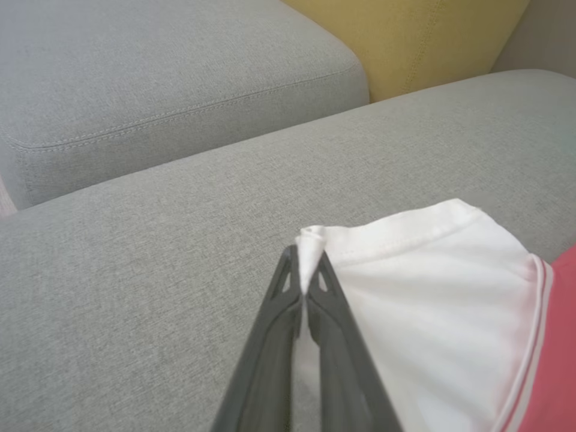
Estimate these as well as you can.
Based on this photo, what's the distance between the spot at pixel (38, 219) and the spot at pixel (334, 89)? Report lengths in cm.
42.3cm.

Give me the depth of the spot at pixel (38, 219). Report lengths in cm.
22.3cm.

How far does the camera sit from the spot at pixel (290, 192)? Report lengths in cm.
23.4cm.

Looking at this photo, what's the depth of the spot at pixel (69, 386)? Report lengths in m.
0.143m.

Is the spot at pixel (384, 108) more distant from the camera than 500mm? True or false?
False.

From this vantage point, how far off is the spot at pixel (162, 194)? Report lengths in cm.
23.9cm.

